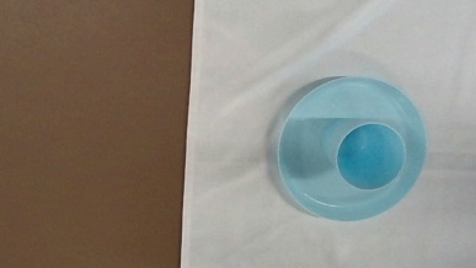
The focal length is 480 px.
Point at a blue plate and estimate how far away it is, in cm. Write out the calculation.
Position in the image: (317, 187)
Edge pixels: (278, 149), (424, 149)
Apparent span = 424 - 278 = 146 px
Actual span ≈ 18.5 cm
Depth = focal length · actual span / apparent span = 480 · 18.5 / 146 = 60.8 cm
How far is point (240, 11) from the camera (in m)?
0.570
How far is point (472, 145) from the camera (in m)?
0.602
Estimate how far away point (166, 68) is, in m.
0.582
